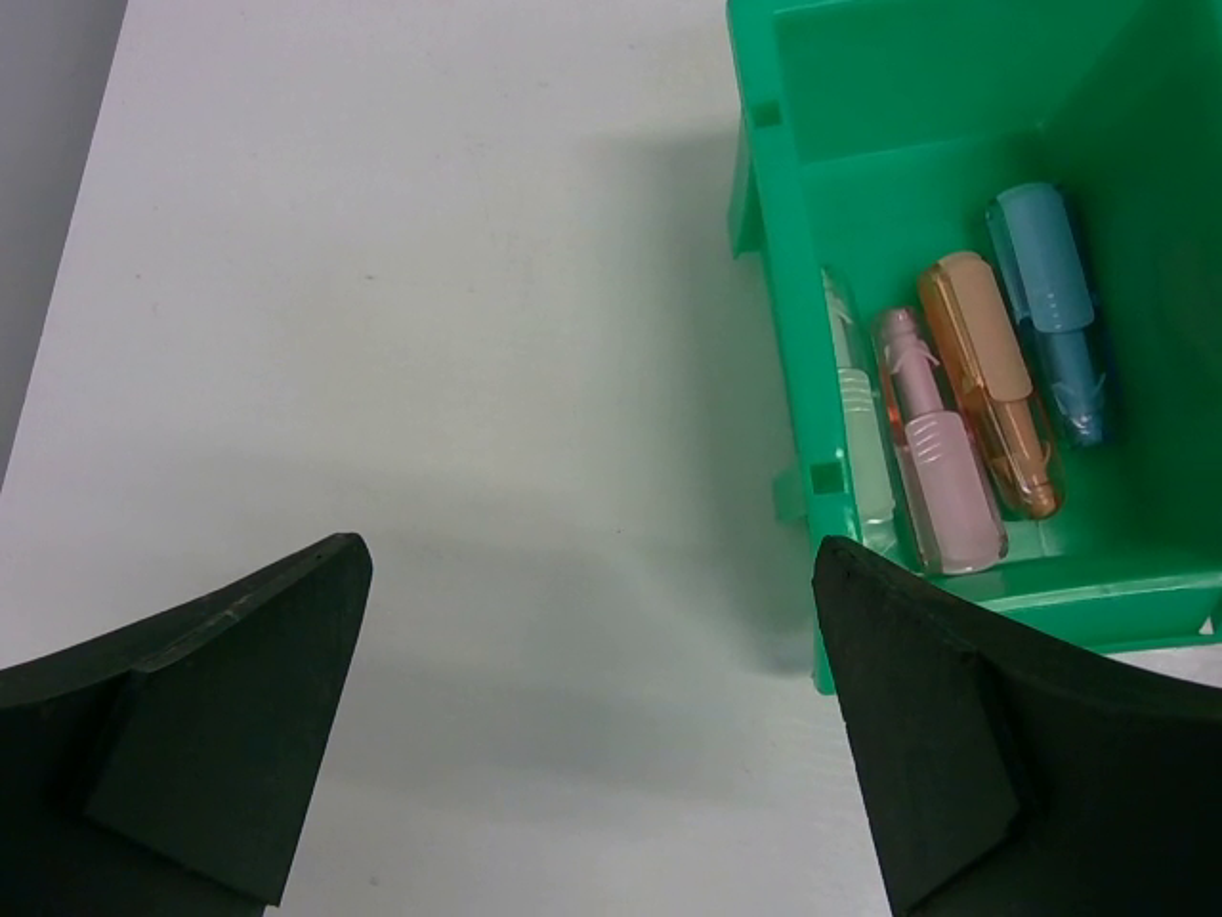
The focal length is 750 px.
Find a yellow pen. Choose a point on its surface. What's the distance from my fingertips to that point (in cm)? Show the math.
Where the fingertips would meet: pixel (587, 550), depth: about 14.9 cm
Yellow pen: pixel (961, 297), depth: about 22.8 cm
Forward = object depth - fingertip depth = 22.8 - 14.9 = 7.9 cm
Right of the fingertips: about 11.2 cm
Down from the fingertips: about -6.9 cm
Distance = sqrt(forward^2 + right^2 + down^2) = sqrt(7.9^2 + 11.2^2 + (-6.9)^2) = 15.3 cm
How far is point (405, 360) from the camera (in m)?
0.261
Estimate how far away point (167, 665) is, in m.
0.085
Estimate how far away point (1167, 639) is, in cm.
19.3
